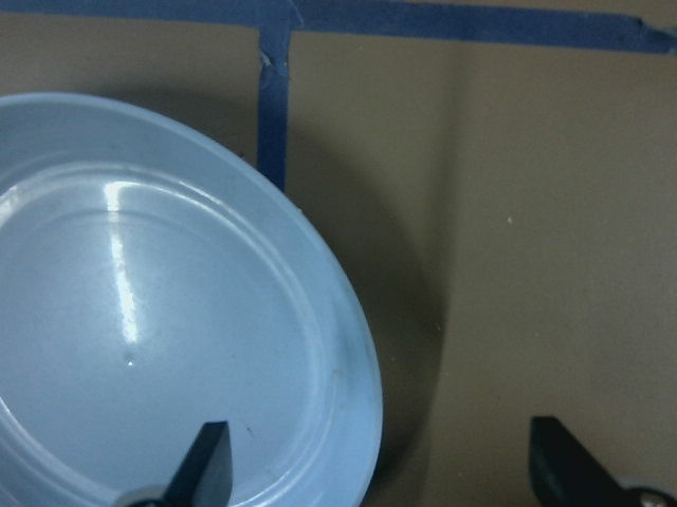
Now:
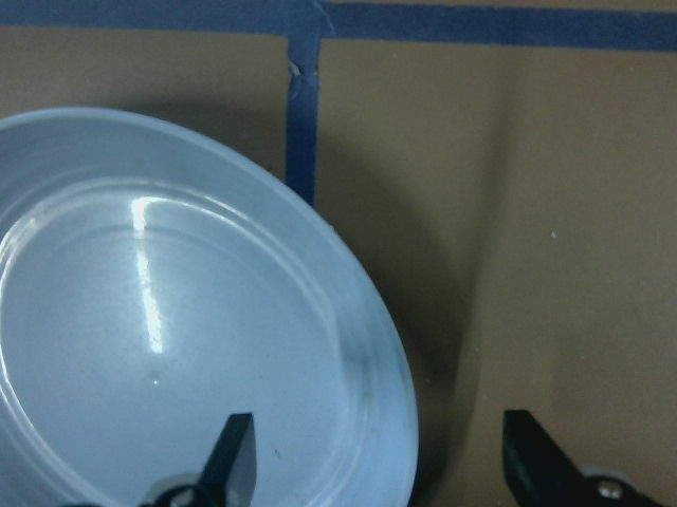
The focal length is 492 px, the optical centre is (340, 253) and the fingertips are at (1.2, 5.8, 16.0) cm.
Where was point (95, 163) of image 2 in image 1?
[70, 148]
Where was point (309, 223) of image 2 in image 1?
[280, 207]
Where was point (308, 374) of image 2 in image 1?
[279, 353]
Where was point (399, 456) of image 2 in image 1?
[365, 430]
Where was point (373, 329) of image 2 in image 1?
[341, 310]
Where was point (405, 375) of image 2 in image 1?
[371, 353]
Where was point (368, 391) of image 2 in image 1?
[337, 369]
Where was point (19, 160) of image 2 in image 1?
out of view
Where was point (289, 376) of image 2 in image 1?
[261, 356]
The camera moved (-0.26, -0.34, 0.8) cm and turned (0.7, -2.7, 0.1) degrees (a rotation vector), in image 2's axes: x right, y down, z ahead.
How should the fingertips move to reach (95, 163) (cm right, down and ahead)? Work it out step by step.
Match in image 1: (70, 148)
Lens distortion: small
With the camera's turn undone = (70, 148) rotated by (-0.7, 2.7, -0.1) degrees = (100, 157)
Parallax in y = 157 - 163 = -6 px, too small to triangulate
Depth by eye ≈ 16.5 cm
Right of the camera = (x - centre x) × depth / focal length = (95 - 340) × 16.5 / 492 = -8.2 cm
Down from the camera = (y - centre y) × depth / focal length = (163 - 253) × 16.5 / 492 = -3.0 cm
Offset = (right, down, depth) - fingertips = (-8.2, -3.0, 16.5) - (1.2, 5.8, 16.0) = (-9.4, -8.8, 0.5) cm
Between the fingers? no
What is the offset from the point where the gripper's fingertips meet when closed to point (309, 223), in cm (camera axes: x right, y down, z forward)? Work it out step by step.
Match in image 1: (280, 207)
Lens distortion: small, but there's too little parallax to triangulate reliably
Depth by eye ≈ 15.2 cm
Right of the camera = (x - centre x) × depth / focal length = (309 - 340) × 15.2 / 492 = -1.0 cm
Down from the camera = (y - centre y) × depth / focal length = (223 - 253) × 15.2 / 492 = -0.9 cm
Offset = (right, down, depth) - fingertips = (-1.0, -0.9, 15.2) - (1.2, 5.8, 16.0) = (-2.2, -6.7, -0.8) cm
Between the fingers? no
